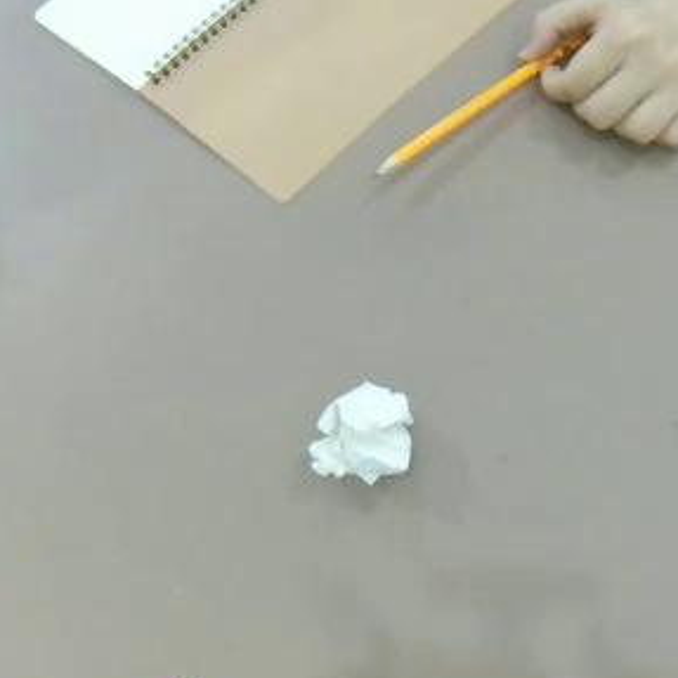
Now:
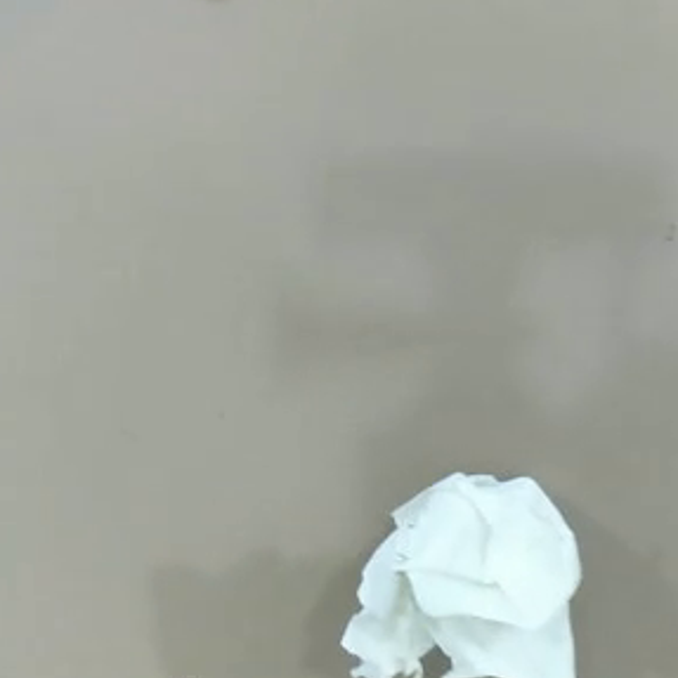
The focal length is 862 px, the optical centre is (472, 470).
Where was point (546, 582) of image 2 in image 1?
[395, 413]
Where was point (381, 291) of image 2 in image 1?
[341, 326]
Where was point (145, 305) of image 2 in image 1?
[236, 329]
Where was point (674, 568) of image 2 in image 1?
[467, 447]
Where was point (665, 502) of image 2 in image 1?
[462, 416]
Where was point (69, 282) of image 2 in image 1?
[201, 318]
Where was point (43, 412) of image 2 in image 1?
[179, 374]
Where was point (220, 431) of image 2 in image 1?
[264, 383]
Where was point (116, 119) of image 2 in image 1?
[231, 251]
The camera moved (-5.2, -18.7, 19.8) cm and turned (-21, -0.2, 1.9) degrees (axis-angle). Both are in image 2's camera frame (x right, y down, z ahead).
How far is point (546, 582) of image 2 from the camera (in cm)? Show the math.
Match in image 1: (395, 413)
Lens distortion: small
Without the rotation = (395, 413) rotated by (21, 0.2, -1.9) degrees = (383, 75)
Disparity in y = 75 - 582 = -507 px
Pixels from centre = 75 - 470 = -395 px
Depth = (focal length * move down - pixels from centre * move ahead) / disparity = (862 * (-18.7) - (-395) * 19.8) / (-507) = (-16119.4 - (-7821)) / (-507) = -8298.4 / (-507) = 16.4 cm
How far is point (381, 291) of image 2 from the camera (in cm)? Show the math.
Match in image 1: (341, 326)
Lens distortion: small
Without the rotation = (341, 326) rotated by (21, 0.2, -1.9) degrees = (314, -32)
Disparity in y = -32 - 291 = -323 px
Pixels from centre = -32 - 470 = -502 px
Depth = (focal length * move down - pixels from centre * move ahead) / disparity = (862 * (-18.7) - (-502) * 19.8) / (-323) = (-16119.4 - (-9939.6)) / (-323) = -6179.8 / (-323) = 19.1 cm
